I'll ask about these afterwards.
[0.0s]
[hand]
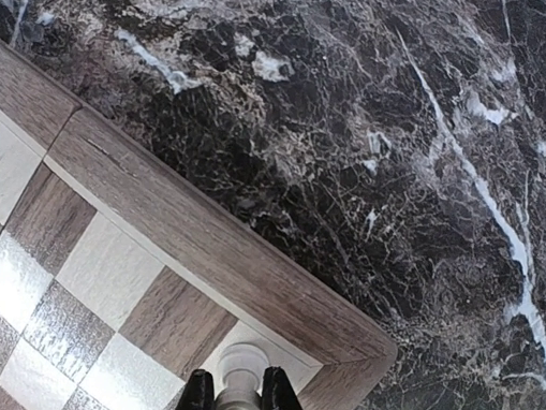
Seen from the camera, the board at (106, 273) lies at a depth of 11.3 centimeters.
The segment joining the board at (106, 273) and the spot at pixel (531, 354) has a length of 21.3 centimeters.
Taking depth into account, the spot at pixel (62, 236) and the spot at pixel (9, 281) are 3.2 centimeters apart.
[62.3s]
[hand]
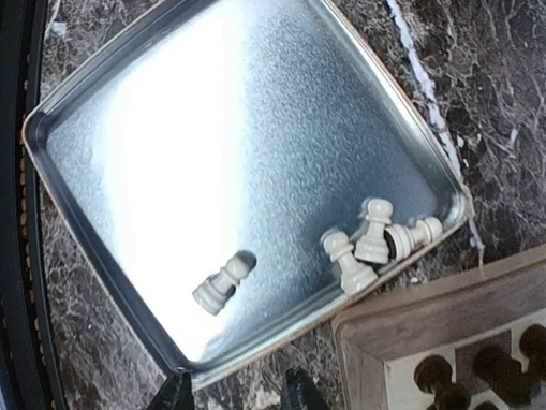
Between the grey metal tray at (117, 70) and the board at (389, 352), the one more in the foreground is the board.
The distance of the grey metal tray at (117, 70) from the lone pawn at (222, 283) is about 12.1 centimeters.
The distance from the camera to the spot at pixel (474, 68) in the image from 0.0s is 15.0 centimeters.
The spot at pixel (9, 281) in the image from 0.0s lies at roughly 11.1 centimeters from the camera.
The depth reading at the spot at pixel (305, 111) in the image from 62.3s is 16.6 centimeters.
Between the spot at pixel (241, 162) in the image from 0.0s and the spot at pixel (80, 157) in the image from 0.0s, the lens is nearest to the spot at pixel (80, 157) in the image from 0.0s.
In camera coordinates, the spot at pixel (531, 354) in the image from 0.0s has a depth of 15.8 centimeters.
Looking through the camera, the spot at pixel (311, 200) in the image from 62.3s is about 16.7 centimeters away.
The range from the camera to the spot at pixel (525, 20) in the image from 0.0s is 15.3 centimeters.
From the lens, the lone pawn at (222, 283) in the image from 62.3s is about 16.1 centimeters away.
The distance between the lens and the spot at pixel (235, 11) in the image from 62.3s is 16.6 centimeters.
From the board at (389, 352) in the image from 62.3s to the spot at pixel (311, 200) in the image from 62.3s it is 7.7 centimeters.
